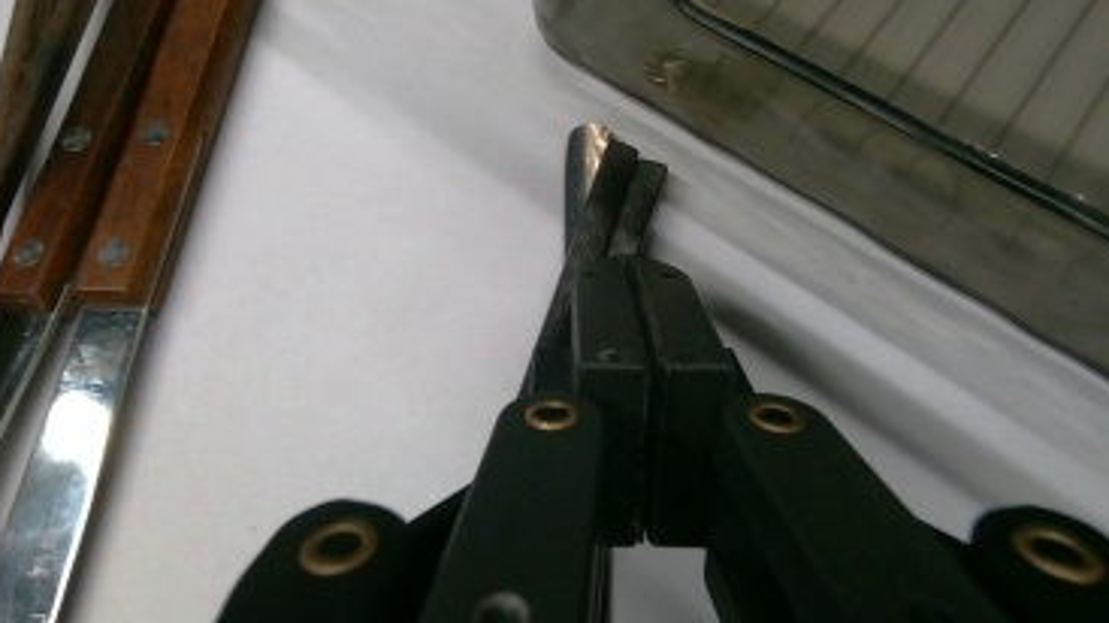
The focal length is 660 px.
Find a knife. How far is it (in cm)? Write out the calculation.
Location: (125, 264)
Edges: (79, 263), (162, 290)
Apparent size = √((162 - 79)² + (290 - 263)²) = 87 px
True size ≈ 1.6 cm
Depth = focal length × true size / apparent size = 660 × 1.6 / 87 = 12.1 cm
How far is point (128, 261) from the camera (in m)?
0.126
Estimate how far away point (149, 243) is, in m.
0.128
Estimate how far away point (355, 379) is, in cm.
12.0
